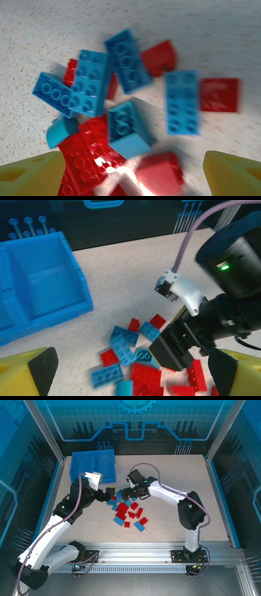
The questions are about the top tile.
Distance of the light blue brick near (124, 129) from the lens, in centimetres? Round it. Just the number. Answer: 17
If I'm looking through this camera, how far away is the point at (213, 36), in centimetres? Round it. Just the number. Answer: 17
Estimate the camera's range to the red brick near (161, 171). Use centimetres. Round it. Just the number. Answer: 15
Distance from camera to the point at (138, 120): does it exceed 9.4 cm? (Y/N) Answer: Y
